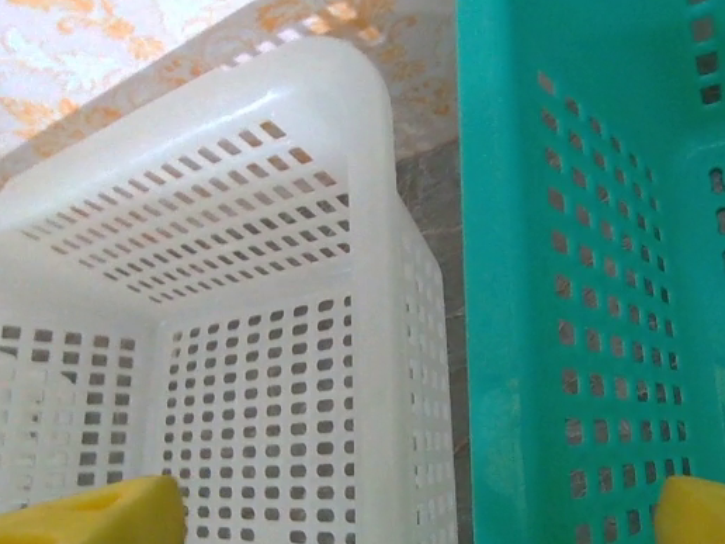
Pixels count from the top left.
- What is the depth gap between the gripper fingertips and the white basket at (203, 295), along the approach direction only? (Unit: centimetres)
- around 19.8 cm
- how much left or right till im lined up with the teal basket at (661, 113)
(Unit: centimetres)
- right 8.2 cm
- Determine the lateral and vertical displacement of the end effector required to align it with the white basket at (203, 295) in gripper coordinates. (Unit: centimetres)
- left 11.7 cm and down 5.8 cm
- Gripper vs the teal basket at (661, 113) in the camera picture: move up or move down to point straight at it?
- up
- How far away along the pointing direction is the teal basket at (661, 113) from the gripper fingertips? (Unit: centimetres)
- around 12.6 cm
